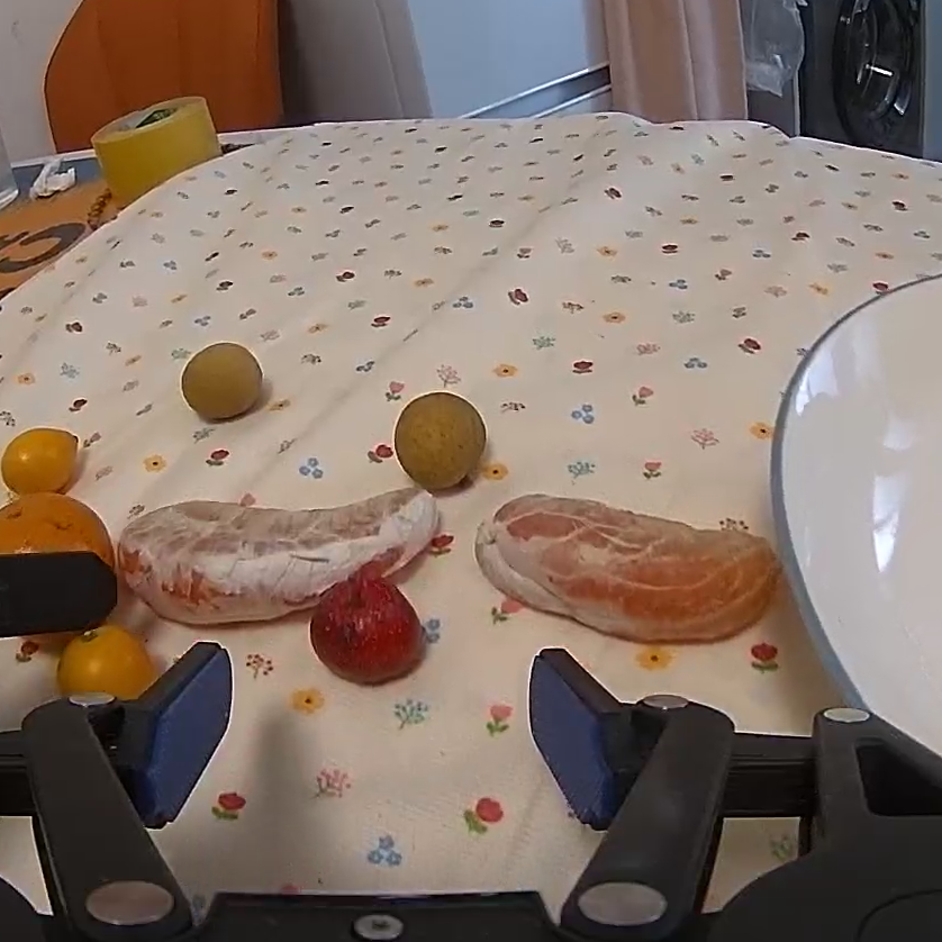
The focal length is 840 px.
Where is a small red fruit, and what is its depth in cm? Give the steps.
Position in the image: (367, 625)
Edges: (333, 587), (398, 678)
Span in pixels = √((398 − 333)² + (678 − 587)²) = 112 px
Actual span ≈ 2.5 cm
Distance from the camera = focal length × actual span ÷ span in pixels = 840 × 2.5 ÷ 112 = 18.8 cm
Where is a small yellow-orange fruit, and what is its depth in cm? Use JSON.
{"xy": [41, 459], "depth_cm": 26.8}
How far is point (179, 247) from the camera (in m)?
0.410
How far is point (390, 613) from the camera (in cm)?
18.3
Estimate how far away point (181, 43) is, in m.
1.043
